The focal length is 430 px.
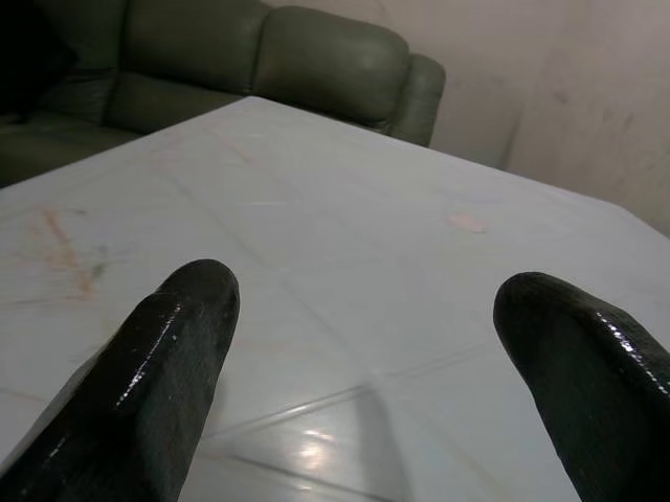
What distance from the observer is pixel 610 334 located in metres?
0.069

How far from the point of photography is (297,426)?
19.6 centimetres

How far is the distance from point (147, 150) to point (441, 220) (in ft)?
1.093

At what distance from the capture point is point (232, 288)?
9.7 centimetres

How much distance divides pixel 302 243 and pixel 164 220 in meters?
0.109

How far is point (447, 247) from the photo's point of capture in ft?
1.404

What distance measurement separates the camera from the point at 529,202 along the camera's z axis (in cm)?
68.2

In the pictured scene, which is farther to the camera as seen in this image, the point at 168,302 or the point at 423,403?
the point at 423,403

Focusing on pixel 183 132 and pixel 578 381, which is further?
pixel 183 132

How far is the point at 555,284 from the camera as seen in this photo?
3.43 inches

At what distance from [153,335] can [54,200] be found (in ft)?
1.019

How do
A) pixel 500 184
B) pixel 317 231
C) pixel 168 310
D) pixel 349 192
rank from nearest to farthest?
pixel 168 310 < pixel 317 231 < pixel 349 192 < pixel 500 184

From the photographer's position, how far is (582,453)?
0.238 feet

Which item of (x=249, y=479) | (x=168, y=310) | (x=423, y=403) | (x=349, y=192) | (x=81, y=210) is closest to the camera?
(x=168, y=310)

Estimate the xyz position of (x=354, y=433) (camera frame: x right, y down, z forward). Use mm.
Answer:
(6, 88, 201)

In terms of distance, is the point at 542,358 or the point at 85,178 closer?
the point at 542,358

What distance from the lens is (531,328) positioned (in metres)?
0.089

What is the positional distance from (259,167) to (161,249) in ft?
0.718

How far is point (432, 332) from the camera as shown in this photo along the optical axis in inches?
11.39

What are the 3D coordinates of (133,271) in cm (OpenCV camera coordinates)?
(-12.9, 1.4, 26.3)

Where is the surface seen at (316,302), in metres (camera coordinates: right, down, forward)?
(-0.016, 0.036, 0.285)

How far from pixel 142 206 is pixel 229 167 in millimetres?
141

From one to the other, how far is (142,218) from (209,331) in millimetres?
275
